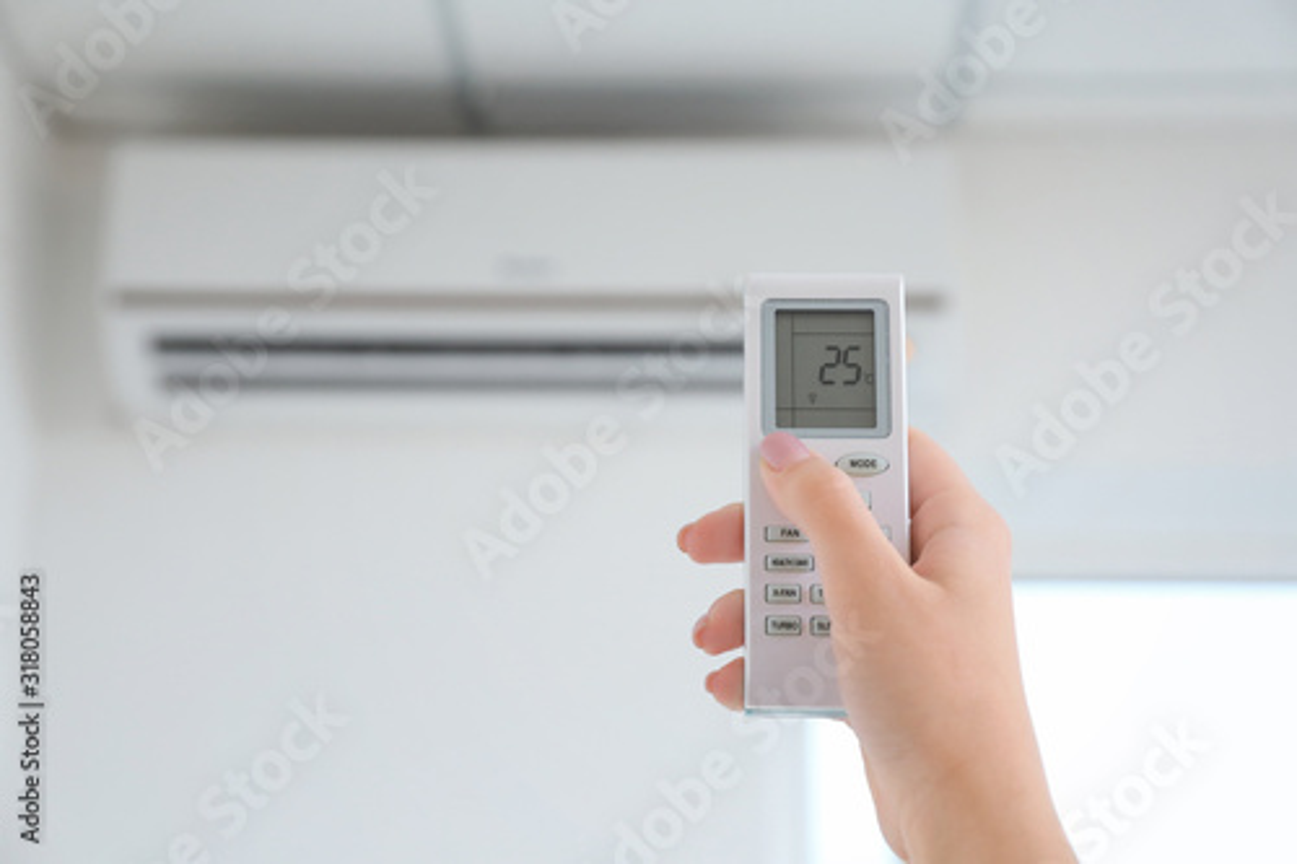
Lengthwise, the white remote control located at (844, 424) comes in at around 0.133 m.
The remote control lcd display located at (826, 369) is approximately 0.030 m in width.
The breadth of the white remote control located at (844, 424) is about 0.047 m.
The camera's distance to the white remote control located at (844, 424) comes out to 0.558 m.
